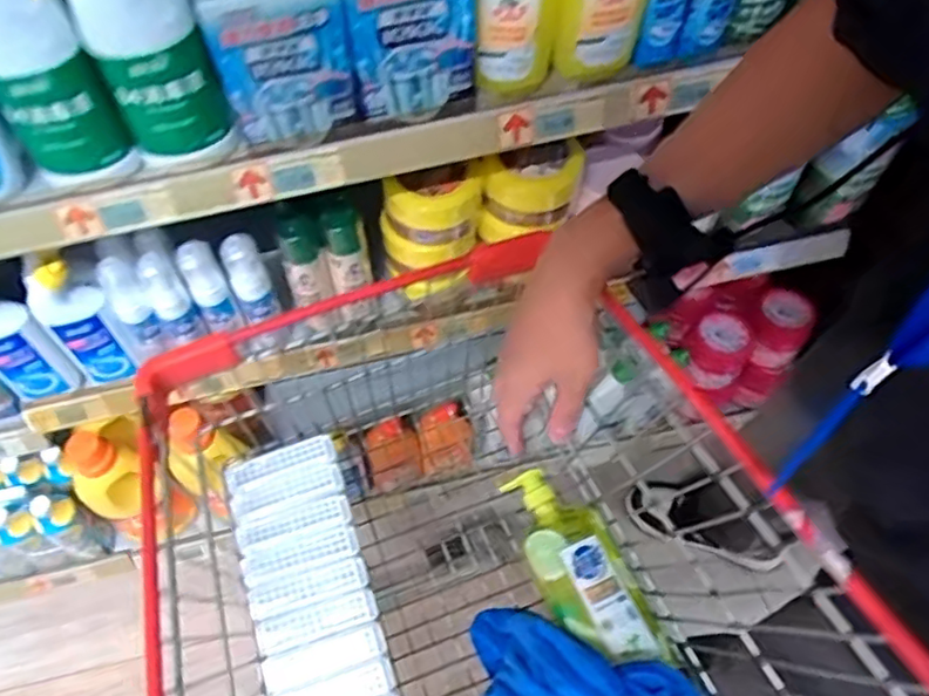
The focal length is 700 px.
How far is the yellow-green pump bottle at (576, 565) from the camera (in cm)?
75.3
